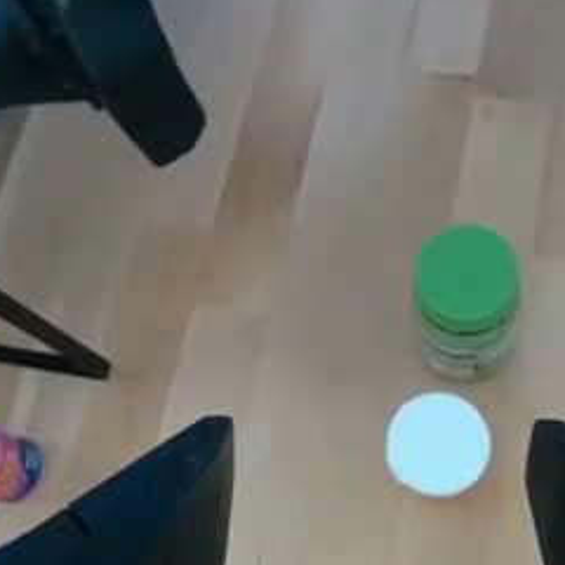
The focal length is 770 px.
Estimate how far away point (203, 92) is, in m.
0.491
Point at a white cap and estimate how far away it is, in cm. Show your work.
Location: (436, 434)
Edge pixels: (439, 391), (439, 495)
Span in pixels = 495 − 391 = 104 px
Actual span ≈ 4.7 cm
Distance = focal length × actual span / span in pixels = 770 × 4.7 / 104 = 34.8 cm
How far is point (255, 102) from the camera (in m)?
0.482
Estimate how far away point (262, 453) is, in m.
0.415
